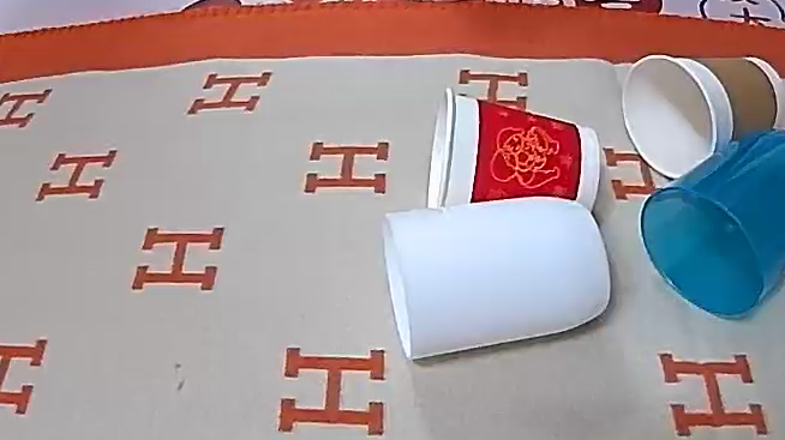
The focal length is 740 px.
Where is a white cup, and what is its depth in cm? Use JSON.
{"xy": [502, 271], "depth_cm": 30.3}
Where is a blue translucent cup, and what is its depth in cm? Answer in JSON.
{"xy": [735, 222], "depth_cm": 30.6}
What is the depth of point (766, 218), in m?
0.315
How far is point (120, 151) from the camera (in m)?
0.432
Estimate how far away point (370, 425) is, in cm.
31.3
